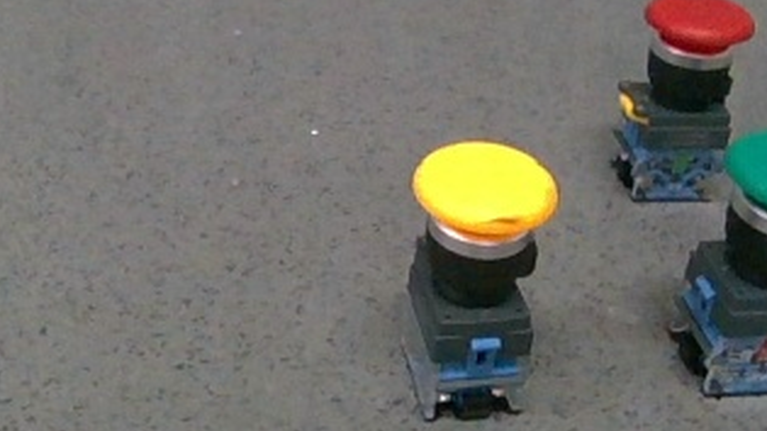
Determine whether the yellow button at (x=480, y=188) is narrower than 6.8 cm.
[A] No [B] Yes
B
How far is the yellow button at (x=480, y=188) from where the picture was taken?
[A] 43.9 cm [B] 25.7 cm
B
